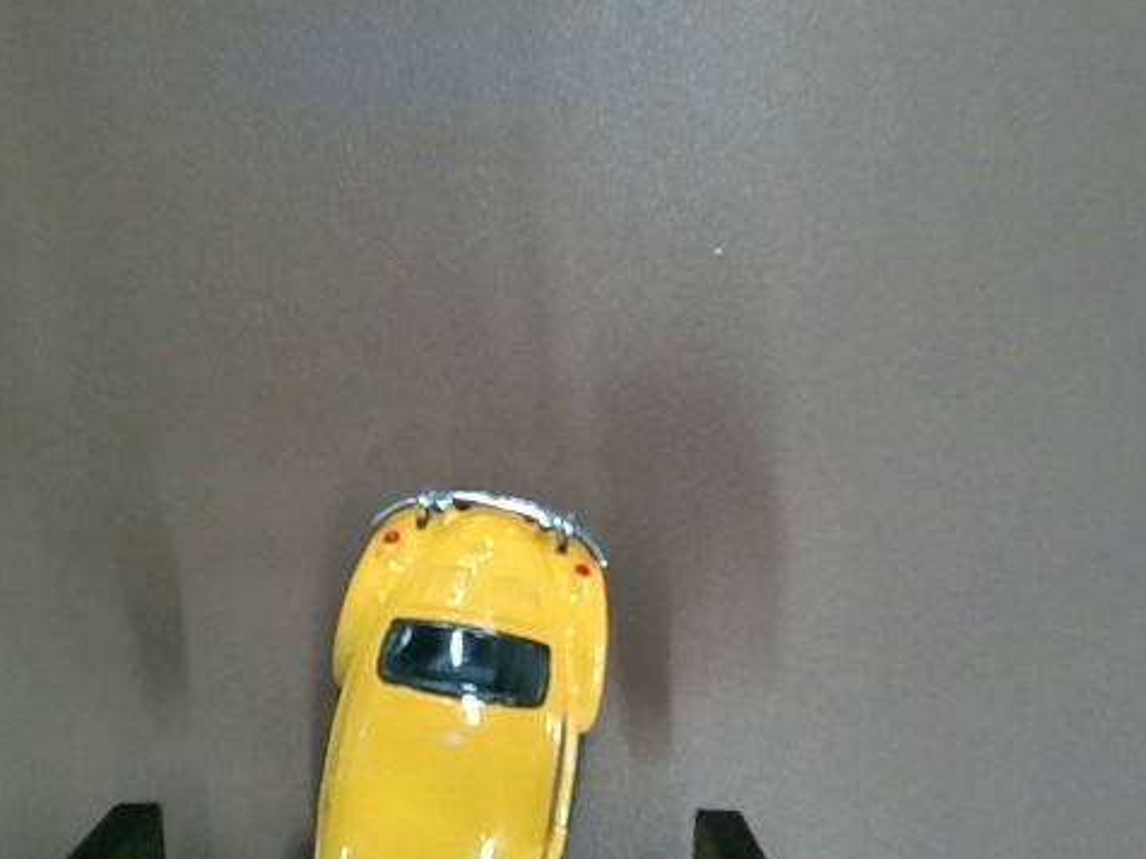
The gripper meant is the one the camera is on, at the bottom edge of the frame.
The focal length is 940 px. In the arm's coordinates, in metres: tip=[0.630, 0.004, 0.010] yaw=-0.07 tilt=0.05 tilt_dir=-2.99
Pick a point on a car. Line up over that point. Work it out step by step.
Car: at (446, 816)
Where the gripper would land: (438, 833)
Gap right in the picture ≈ 0.003 m
Gap up in the picture ≈ 0.011 m
Picture right, in the arm's axes = (cos(yaw), sin(yaw)) = (cos(-0.07), sin(-0.07)) = (0.998, -0.070)
Picture up, in the arm's axes = (-sin(yaw), cos(yaw)) = (0.070, 0.998)
Move = gap right * picture right + gap up * picture up = 0.003 * (0.998, -0.070) + 0.011 * (0.070, 0.998) = (0.004, 0.011) m
New position = tip + move = (0.630, 0.004) + (0.004, 0.011) = (0.634, 0.015) m
Distance to move = sqrt(0.004^2 + 0.011^2) = 0.012 m
Lined up before moving (within 0.02 m)? 0.012 < 0.02, so yes
